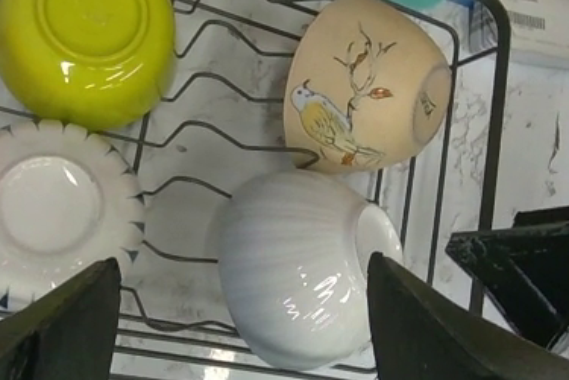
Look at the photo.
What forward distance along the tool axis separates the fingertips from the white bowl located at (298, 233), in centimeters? Measured along the approach axis, the fingertips are short of the white bowl located at (298, 233) by 9.8 centimeters.
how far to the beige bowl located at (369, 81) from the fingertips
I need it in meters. The beige bowl located at (369, 81) is located 0.200 meters from the end effector's fingertips.
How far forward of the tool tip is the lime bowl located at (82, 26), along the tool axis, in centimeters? To be level with the lime bowl located at (82, 26), the gripper must still advance 19.2 centimeters.
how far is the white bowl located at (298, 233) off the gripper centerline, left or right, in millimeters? The left-right offset of the white bowl located at (298, 233) with respect to the end effector is 27 millimeters right.
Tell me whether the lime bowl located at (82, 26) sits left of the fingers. yes
